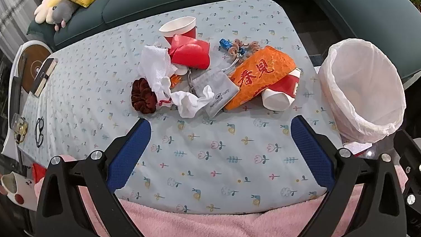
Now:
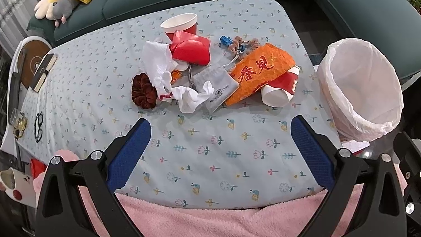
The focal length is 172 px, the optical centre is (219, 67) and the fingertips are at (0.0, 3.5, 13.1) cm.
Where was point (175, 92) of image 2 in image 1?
[174, 97]
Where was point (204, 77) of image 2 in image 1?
[204, 82]
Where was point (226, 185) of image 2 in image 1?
[227, 190]
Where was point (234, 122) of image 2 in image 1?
[235, 126]
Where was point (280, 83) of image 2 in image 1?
[281, 86]
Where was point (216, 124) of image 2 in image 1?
[216, 129]
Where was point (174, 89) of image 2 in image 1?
[173, 94]
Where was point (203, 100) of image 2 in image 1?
[203, 105]
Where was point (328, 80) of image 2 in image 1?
[330, 82]
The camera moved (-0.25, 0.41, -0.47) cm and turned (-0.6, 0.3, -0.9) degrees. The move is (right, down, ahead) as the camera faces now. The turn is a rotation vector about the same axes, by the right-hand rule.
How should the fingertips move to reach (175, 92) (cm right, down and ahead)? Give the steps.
In image 1: (174, 97)
Lens distortion: small
Without the rotation = (174, 97) rotated by (0.6, -0.3, 0.9) degrees = (173, 94)
Shift in x = 173 - 175 = -2 px, too small to triangulate
Depth by eye: about 28.0 cm
Right of the camera: about -7.3 cm
Down from the camera: about 4.0 cm
Offset = (right, down, depth) - fingertips = (-7.3, 4.0, 28.0) - (0.0, 3.5, 13.1) = (-7.3, 0.5, 14.9) cm
Between the fingers? no
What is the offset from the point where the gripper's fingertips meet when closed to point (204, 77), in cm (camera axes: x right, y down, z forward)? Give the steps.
In image 1: (204, 82)
Lens distortion: small
Without the rotation = (204, 82) rotated by (0.6, -0.3, 0.9) degrees = (203, 80)
Shift in y = 80 - 77 = 3 px, too small to triangulate
Depth by eye: about 35.8 cm
Right of the camera = (x - centre x) * depth / focal length = (204 - 219) * 35.8 / 172 = -3.1 cm
Down from the camera = (y - centre y) * depth / focal length = (77 - 67) * 35.8 / 172 = 2.1 cm
Offset = (right, down, depth) - fingertips = (-3.1, 2.1, 35.8) - (0.0, 3.5, 13.1) = (-3.1, -1.4, 22.7) cm
Between the fingers? no
